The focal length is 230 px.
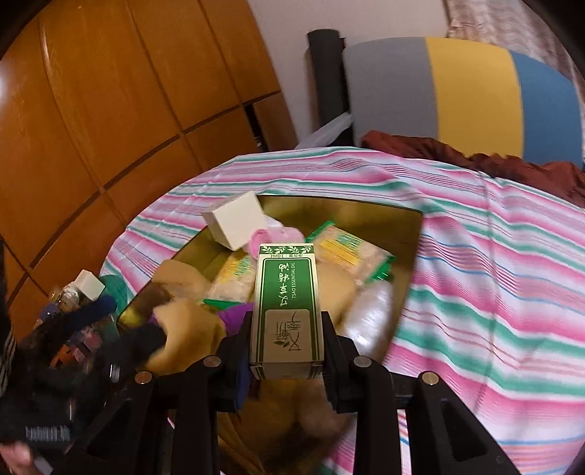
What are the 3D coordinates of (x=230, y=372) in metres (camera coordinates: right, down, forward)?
(-0.022, 0.046, 0.068)

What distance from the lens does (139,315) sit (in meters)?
0.239

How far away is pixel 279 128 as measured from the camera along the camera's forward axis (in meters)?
1.263

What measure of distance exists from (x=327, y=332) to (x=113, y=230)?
82.0 cm

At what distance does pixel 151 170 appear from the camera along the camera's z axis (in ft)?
2.340

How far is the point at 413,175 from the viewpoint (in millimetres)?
347

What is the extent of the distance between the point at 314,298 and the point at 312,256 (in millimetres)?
26

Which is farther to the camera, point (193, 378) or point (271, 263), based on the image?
point (271, 263)

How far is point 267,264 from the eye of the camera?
12.0cm

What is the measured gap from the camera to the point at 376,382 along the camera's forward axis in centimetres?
6.0

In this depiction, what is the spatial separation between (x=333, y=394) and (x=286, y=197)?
27.7 cm

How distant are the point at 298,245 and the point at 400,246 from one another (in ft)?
0.555

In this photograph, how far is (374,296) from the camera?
172 mm

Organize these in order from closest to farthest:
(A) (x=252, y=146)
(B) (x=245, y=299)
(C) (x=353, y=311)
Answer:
(C) (x=353, y=311) < (B) (x=245, y=299) < (A) (x=252, y=146)

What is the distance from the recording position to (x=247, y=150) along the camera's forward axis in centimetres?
110.4

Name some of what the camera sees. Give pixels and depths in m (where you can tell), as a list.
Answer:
- green essential-oil box (284, 308): 0.100 m
- gold tray (412, 234)

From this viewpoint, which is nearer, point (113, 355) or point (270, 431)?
point (113, 355)

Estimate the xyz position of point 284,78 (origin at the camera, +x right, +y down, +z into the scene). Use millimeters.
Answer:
(-40, -982, 1175)
